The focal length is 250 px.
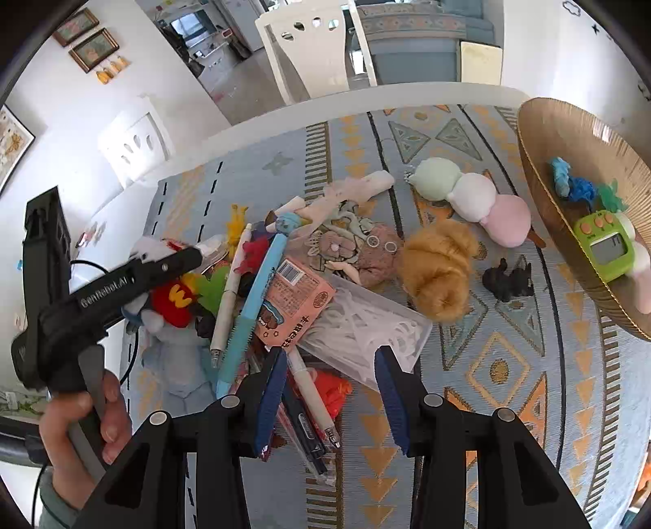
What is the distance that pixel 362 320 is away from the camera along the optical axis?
17.0 centimetres

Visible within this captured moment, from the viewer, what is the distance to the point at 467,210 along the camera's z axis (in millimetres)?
173

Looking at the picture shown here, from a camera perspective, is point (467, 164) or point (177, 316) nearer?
point (177, 316)

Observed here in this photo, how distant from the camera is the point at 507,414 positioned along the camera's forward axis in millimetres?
60

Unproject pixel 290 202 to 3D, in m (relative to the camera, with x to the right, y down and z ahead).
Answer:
(-0.029, -0.066, 0.183)

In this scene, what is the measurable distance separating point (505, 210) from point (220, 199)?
1.012 feet

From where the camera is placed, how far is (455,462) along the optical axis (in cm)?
4.7

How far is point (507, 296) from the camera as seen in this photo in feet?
0.512

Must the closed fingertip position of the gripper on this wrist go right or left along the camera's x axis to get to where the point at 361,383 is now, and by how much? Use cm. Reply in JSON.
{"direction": "right", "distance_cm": 2.3}

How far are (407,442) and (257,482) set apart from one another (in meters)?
0.179

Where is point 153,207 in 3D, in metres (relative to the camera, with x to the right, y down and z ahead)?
(-0.297, -0.138, 0.334)

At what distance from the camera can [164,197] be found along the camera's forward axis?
335mm

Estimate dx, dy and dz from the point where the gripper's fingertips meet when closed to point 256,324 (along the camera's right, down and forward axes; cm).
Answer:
(-4.8, -1.3, 2.7)

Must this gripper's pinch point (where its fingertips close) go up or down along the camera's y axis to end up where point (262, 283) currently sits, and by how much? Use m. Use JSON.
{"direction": "up", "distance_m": 0.040}

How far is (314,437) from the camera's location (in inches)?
5.20

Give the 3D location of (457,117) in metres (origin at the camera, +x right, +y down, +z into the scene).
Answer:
(0.161, -0.214, 0.229)

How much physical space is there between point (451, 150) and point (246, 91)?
121.94 inches

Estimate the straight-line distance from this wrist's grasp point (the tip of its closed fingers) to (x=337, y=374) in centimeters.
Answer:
5.2

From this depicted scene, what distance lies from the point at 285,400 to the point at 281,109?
0.408m

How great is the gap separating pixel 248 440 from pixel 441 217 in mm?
208

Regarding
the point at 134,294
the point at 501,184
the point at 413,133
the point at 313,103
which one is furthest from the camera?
the point at 313,103

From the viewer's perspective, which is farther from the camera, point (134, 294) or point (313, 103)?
point (313, 103)

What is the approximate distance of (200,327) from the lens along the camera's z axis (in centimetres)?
16.0

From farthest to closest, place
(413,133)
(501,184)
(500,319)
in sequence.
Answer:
1. (413,133)
2. (501,184)
3. (500,319)

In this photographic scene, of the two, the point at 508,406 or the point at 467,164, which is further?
the point at 467,164

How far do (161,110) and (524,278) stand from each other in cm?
72.4

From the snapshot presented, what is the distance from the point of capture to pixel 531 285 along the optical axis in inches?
6.11
